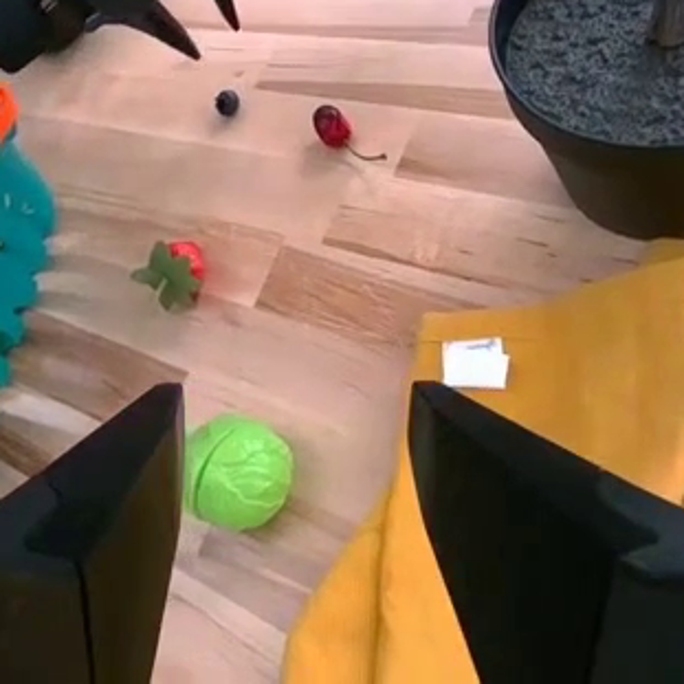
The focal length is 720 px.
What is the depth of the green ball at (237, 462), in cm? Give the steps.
Real size ≈ 4.8 cm
Edge pixels: (237, 414), (237, 528)
Size in pixels = 528 − 414 = 114 px
Distance = focal length × real size / size in pixels = 720 × 4.8 / 114 = 30.3 cm
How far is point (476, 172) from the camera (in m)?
0.357
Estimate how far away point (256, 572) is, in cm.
31.8
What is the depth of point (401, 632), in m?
0.260
